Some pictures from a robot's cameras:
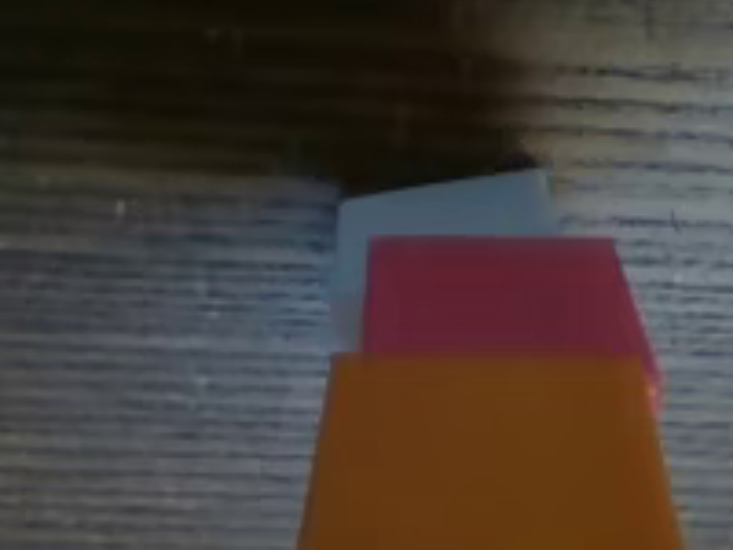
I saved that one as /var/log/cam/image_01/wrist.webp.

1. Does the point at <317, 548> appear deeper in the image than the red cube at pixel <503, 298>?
no
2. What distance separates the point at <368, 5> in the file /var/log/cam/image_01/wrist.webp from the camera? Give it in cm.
13.7 cm
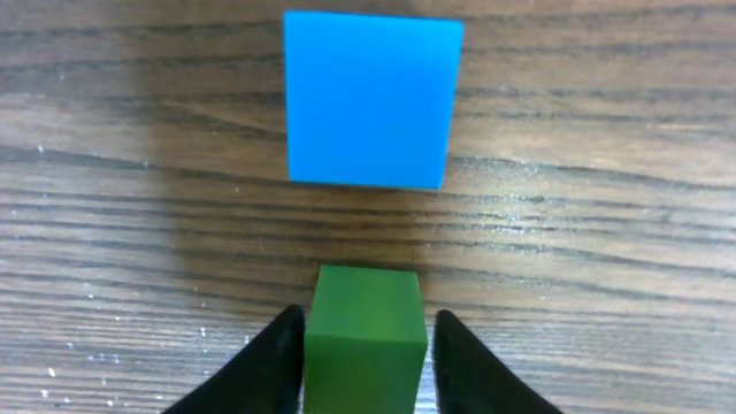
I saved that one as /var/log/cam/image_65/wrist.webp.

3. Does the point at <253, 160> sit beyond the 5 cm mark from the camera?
yes
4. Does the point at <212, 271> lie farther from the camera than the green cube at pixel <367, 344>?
yes
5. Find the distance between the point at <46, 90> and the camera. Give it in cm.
8.3 cm
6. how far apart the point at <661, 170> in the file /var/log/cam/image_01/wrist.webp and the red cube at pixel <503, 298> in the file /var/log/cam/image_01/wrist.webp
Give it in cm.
4.3 cm
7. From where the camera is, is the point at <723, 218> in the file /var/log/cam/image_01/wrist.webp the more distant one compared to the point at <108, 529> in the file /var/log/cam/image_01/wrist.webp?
no
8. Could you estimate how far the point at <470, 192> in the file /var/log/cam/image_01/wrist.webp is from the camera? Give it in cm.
14.5 cm
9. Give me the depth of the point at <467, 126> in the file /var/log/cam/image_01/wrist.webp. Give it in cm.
14.3 cm
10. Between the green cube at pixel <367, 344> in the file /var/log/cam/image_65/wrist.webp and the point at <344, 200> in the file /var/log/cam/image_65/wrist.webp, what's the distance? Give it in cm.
3.4 cm
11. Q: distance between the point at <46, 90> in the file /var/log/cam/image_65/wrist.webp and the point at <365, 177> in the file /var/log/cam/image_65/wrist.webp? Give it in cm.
7.7 cm
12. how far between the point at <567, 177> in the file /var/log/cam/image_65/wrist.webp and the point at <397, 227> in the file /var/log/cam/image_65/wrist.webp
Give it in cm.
4.3 cm
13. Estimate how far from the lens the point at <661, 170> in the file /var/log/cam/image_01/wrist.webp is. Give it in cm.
14.6 cm
